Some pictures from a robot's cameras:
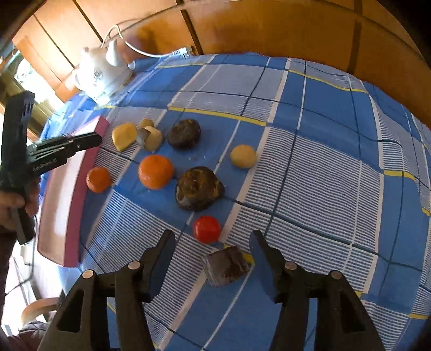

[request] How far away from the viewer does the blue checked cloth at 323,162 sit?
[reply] approx. 156 mm
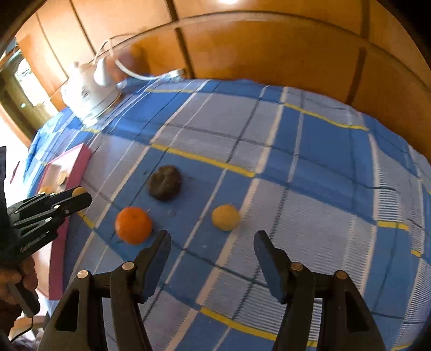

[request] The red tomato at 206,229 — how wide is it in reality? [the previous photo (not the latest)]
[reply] approx. 27 mm
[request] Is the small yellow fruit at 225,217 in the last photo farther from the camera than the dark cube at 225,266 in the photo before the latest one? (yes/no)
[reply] yes
